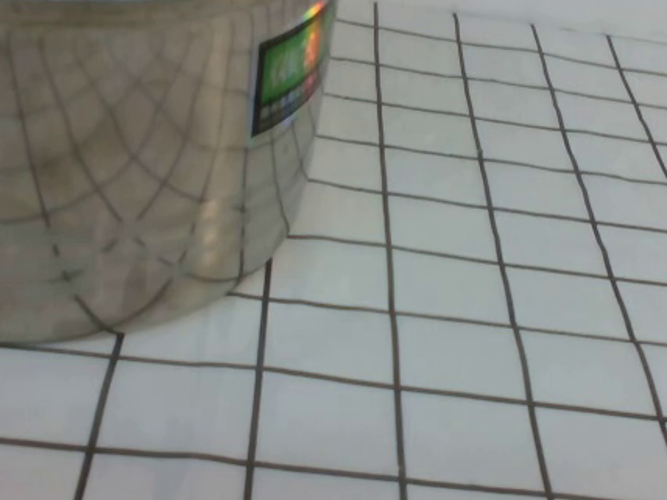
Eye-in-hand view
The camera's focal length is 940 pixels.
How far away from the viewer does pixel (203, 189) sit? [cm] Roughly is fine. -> 31 cm
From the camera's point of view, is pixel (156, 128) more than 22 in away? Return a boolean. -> False
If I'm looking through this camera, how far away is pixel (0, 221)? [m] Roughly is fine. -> 0.28 m
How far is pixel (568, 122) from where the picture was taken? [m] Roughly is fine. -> 0.51 m
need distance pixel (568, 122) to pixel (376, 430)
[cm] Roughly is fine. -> 26 cm
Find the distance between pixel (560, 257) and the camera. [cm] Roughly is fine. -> 41 cm
